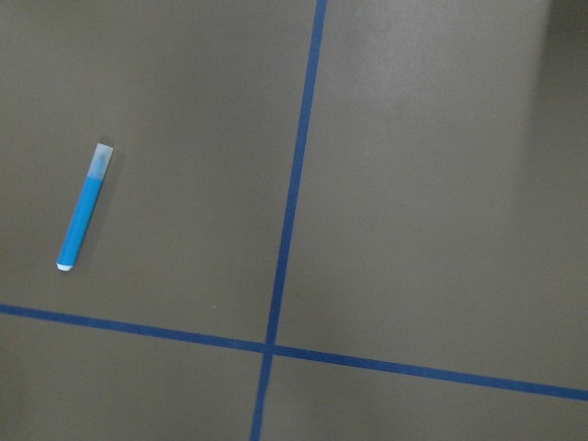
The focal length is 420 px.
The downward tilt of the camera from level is 86 degrees.
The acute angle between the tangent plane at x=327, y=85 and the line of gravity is 90 degrees.
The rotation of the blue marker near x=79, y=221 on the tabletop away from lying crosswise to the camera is 70 degrees.
